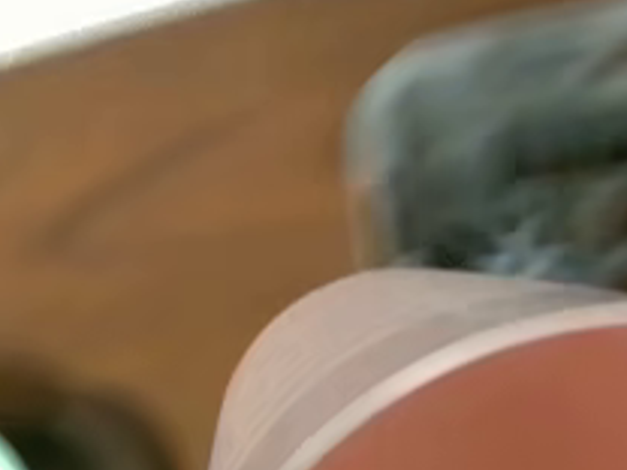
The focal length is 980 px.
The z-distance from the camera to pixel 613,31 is 298mm.
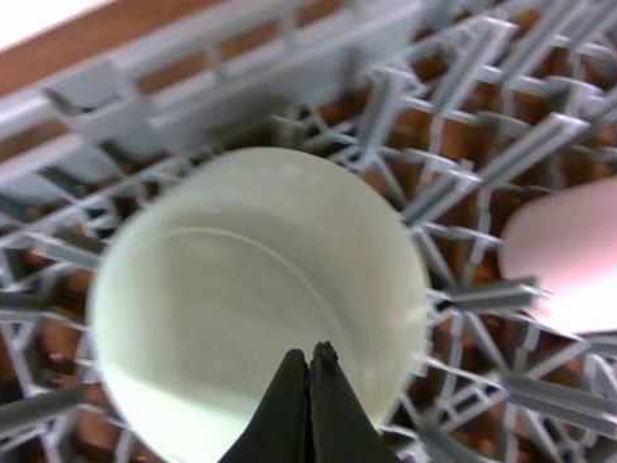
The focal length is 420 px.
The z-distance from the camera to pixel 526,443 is 226mm.
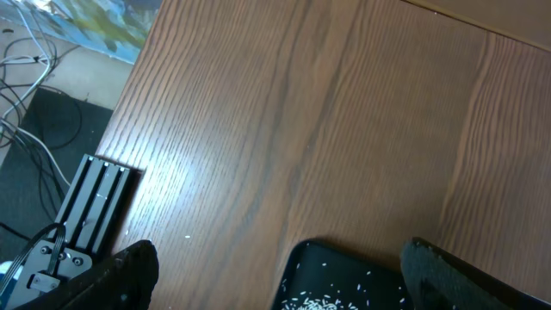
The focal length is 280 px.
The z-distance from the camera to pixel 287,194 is 311mm.
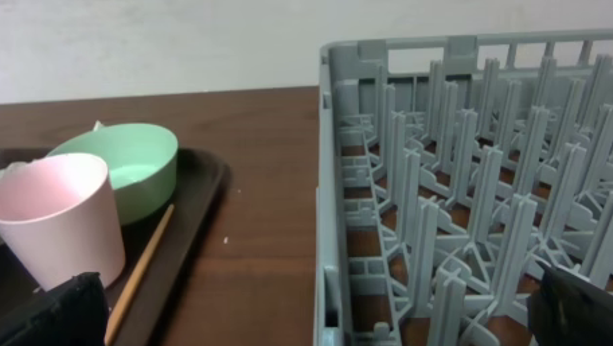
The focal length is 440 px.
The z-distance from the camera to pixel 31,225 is 255mm.
